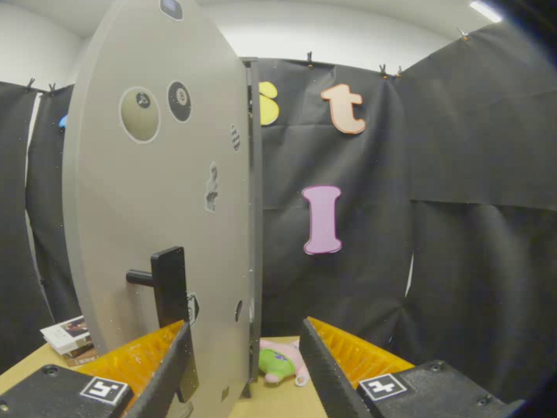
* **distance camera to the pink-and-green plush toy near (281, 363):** 0.601 metres.
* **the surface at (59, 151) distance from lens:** 0.817 metres.
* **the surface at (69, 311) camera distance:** 0.777 metres.
